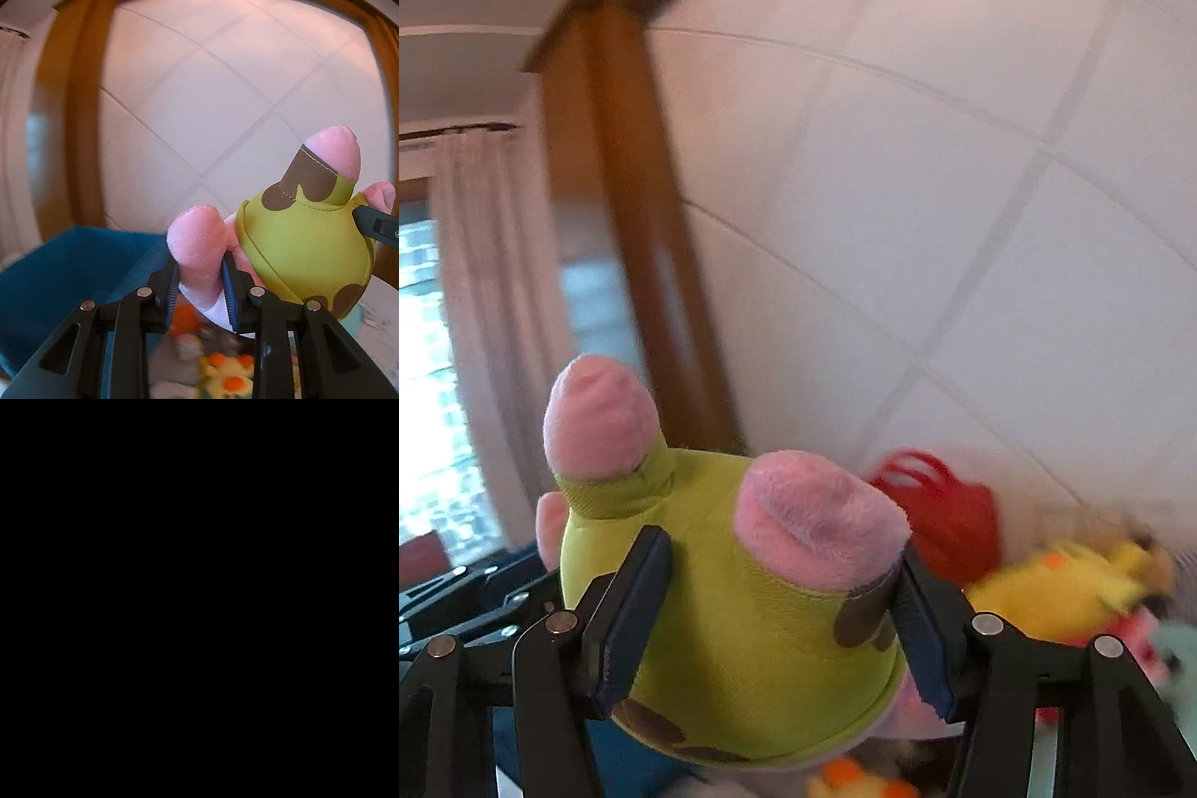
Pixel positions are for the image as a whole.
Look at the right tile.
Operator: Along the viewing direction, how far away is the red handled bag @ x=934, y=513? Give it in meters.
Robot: About 0.631 meters.
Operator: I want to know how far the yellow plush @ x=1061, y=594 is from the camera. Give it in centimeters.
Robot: I'd say 39.5 centimeters.
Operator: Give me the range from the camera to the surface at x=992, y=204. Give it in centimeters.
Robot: It's 57.8 centimeters away.
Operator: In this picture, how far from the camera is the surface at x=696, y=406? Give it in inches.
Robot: It's about 36.4 inches away.
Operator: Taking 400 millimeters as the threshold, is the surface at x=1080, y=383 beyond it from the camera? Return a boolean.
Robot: true
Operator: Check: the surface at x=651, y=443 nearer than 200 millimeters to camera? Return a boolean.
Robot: true
